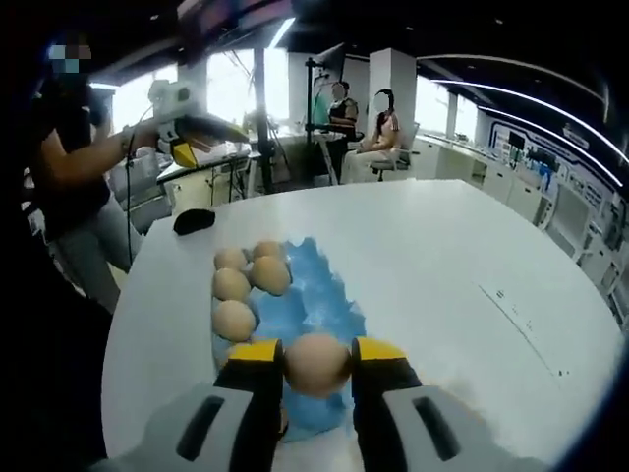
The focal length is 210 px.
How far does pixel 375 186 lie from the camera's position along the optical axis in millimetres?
591

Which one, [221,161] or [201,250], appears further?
[221,161]

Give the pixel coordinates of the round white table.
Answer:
(461, 266)

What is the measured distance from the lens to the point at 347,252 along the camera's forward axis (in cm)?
32.8

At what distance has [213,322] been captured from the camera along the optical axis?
0.544 feet

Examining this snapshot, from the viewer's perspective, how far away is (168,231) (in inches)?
15.06

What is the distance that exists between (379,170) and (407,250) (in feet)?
6.089

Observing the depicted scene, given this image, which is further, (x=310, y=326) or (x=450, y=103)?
(x=450, y=103)

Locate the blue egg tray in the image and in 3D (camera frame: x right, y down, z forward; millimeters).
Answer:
(329, 306), at (13, 68, 214)

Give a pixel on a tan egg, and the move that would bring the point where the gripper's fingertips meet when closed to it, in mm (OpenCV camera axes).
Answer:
(316,368), offset (-12, 5, -42)

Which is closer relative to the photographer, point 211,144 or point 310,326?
point 310,326

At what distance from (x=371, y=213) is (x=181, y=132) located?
1.313 ft

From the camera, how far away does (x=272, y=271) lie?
8.62 inches

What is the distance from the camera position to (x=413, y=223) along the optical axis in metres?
0.410

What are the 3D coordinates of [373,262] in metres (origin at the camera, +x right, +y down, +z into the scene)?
(0.086, 0.030, 0.308)

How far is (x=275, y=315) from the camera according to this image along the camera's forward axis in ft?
0.643

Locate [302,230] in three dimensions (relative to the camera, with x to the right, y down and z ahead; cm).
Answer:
(-2.8, -2.2, 38.0)

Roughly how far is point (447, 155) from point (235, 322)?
3212mm

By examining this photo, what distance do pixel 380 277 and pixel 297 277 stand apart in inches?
4.79

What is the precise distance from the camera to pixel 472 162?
261.7cm
